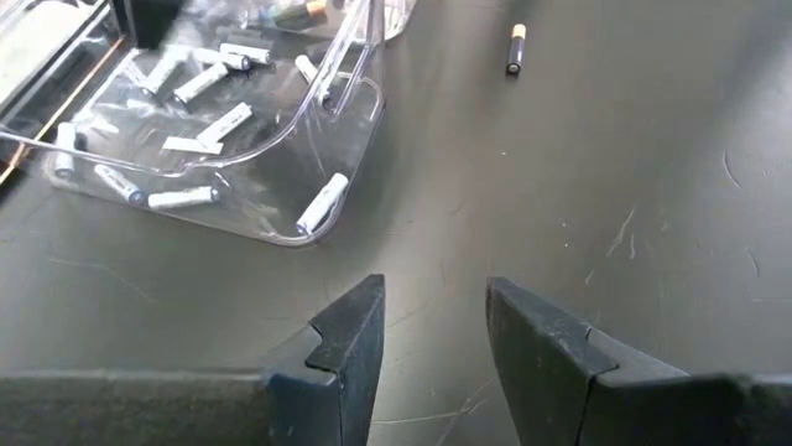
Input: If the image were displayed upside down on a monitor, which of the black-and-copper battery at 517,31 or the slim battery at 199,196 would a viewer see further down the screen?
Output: the black-and-copper battery
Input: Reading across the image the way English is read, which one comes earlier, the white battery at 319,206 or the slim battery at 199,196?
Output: the slim battery
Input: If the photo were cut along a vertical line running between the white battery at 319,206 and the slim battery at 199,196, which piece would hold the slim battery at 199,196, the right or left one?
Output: left
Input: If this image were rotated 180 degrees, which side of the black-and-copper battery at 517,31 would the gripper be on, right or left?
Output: right
